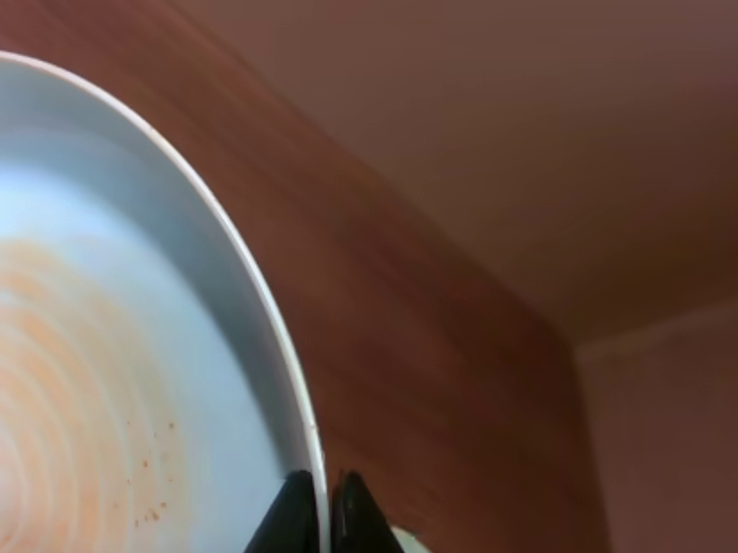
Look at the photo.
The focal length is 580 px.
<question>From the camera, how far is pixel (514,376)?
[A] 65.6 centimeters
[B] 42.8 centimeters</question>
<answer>[A]</answer>
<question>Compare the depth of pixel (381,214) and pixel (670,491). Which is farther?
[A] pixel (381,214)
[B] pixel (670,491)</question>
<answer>[B]</answer>
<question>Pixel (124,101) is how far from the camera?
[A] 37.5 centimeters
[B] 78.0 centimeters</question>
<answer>[A]</answer>
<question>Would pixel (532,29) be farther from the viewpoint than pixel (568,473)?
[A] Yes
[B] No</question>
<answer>[B]</answer>
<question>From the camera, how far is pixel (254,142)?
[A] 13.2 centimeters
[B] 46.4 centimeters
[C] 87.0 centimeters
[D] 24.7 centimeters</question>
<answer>[B]</answer>
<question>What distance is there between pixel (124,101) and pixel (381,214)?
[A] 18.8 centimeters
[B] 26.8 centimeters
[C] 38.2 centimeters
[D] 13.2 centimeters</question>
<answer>[B]</answer>
